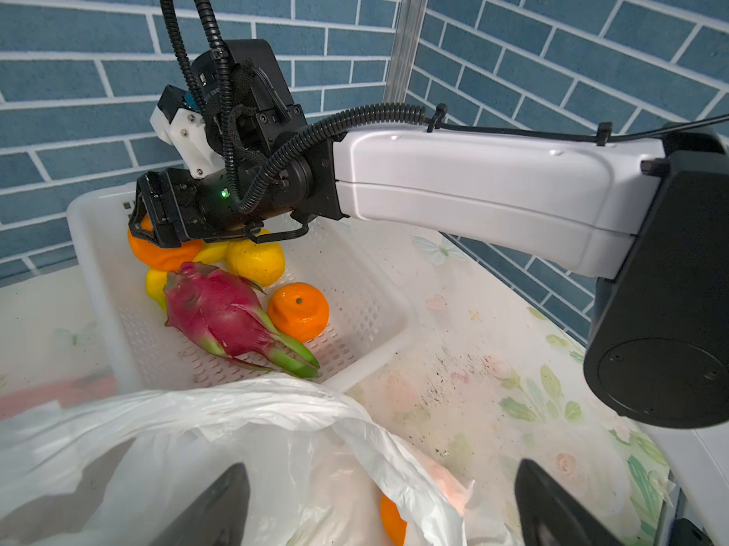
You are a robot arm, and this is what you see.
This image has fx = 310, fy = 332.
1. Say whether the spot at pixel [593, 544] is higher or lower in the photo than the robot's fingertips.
Lower
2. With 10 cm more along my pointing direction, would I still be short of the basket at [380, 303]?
Yes
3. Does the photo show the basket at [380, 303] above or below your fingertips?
Above
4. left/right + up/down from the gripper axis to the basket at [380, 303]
Right 0.5 cm, down 8.5 cm
